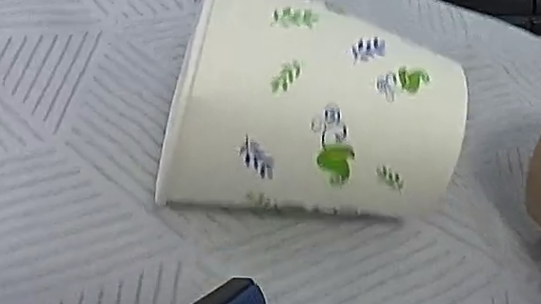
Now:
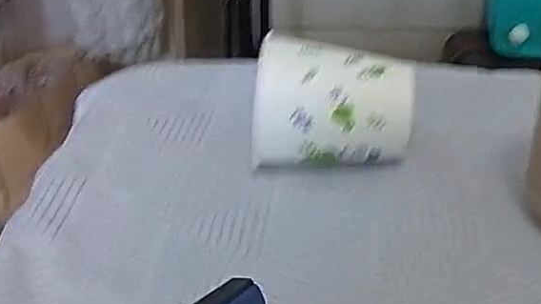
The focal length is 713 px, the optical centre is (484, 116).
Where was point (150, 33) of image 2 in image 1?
out of view
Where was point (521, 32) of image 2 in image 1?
out of view
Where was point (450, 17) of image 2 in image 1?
out of view
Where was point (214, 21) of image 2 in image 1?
out of view
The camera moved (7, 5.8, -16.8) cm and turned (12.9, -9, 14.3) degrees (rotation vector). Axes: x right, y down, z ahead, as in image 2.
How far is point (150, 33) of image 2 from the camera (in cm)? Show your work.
Match in image 1: out of view, so can't triangulate
Depth ≈ 103.9 cm
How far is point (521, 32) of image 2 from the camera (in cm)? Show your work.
Match in image 1: out of view, so can't triangulate
Depth ≈ 97.7 cm
